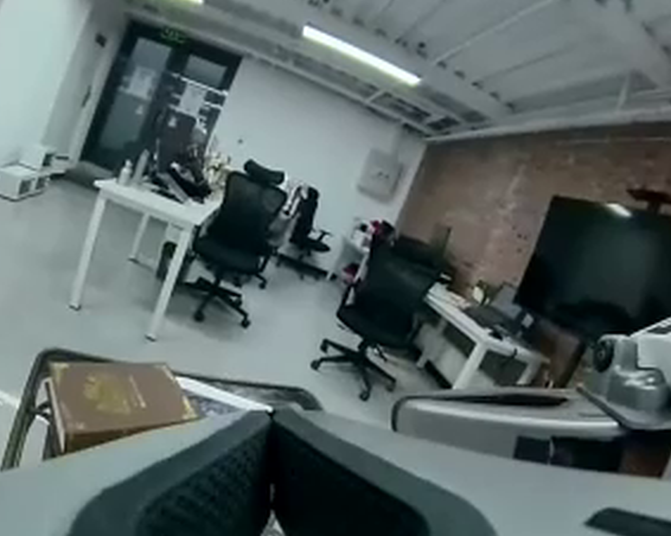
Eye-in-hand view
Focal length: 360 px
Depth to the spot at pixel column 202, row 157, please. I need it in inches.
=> about 110.8 in
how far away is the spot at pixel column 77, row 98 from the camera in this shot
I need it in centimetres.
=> about 352.7 cm
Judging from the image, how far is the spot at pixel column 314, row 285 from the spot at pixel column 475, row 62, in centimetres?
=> about 309.1 cm
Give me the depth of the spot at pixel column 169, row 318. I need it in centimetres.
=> about 214.3 cm
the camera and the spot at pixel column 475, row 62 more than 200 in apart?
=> no
